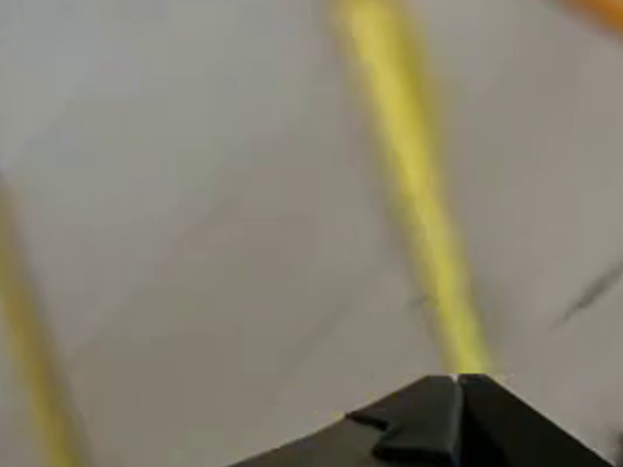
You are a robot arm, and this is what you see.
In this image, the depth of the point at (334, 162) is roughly 21 cm.
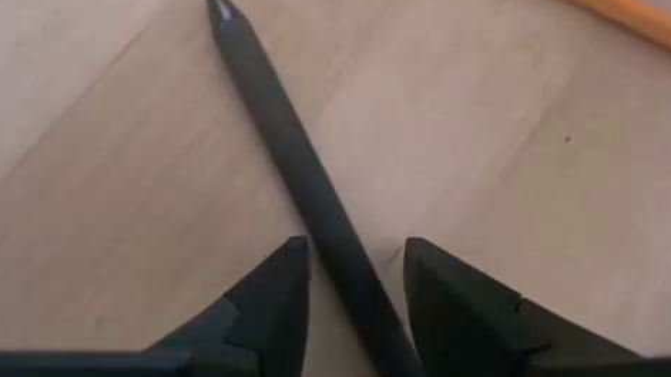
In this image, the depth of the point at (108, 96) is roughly 10 cm.
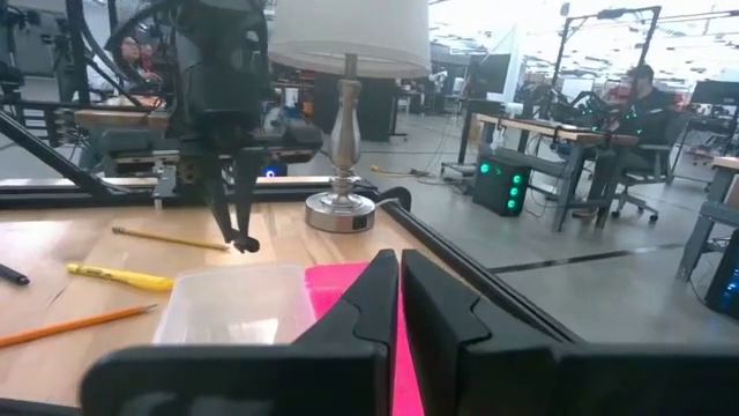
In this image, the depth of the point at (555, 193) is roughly 347 cm.
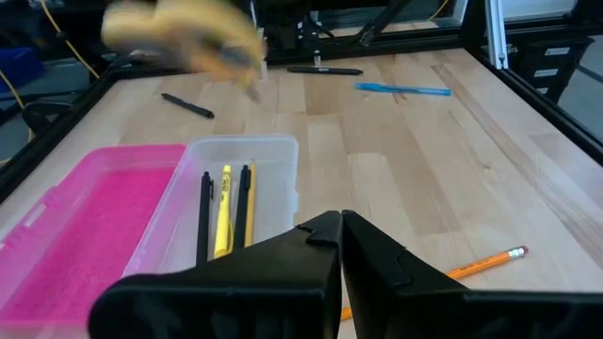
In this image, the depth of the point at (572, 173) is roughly 34 cm.
